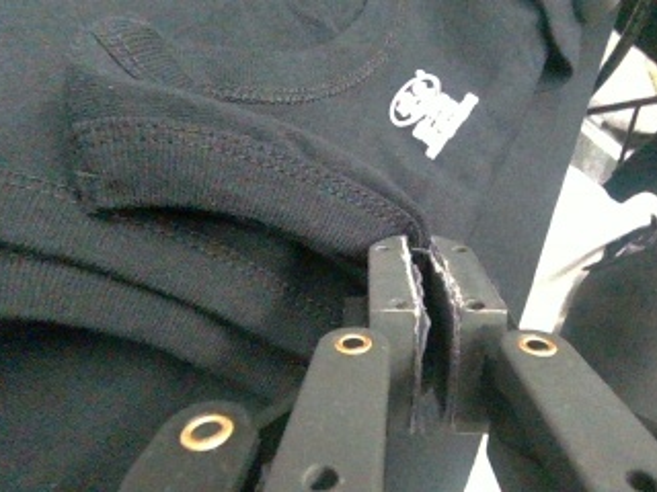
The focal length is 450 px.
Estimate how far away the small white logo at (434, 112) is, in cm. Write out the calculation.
Real size ≈ 2.3 cm
Endpoints: (404, 87), (456, 130)
Apparent size = √((456 − 404)² + (130 − 87)²) = 67 px
Depth = focal length × real size ÷ apparent size = 450 × 2.3 ÷ 67 = 15.4 cm
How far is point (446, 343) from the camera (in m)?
0.082
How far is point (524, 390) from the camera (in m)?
0.060
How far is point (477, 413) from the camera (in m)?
0.081
